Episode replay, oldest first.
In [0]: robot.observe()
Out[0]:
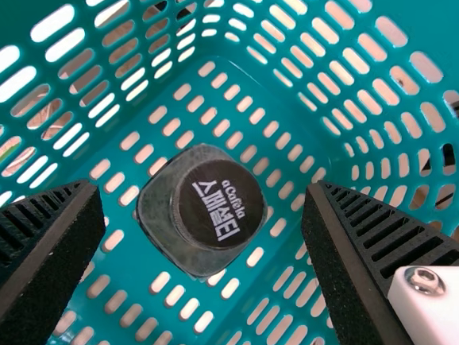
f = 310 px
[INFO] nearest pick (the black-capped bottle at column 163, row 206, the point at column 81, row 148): The black-capped bottle at column 163, row 206
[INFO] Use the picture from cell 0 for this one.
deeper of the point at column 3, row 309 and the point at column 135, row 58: The point at column 135, row 58
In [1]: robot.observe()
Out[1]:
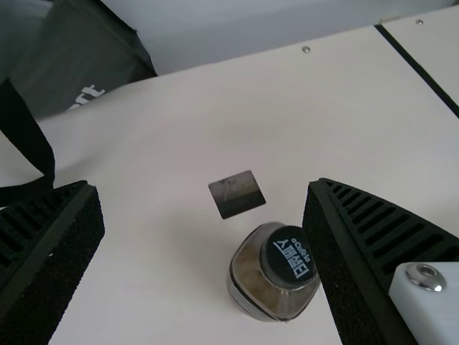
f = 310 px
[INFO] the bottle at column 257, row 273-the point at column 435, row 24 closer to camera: The bottle at column 257, row 273
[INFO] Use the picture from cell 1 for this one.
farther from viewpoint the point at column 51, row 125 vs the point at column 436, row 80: The point at column 436, row 80
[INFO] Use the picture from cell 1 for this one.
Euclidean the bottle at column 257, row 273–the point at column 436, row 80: 0.51 m
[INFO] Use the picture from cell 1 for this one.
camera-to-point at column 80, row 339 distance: 0.32 m
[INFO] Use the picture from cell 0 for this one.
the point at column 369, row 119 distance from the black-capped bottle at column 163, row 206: 0.20 m
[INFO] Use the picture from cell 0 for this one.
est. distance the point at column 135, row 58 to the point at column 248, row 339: 0.23 m
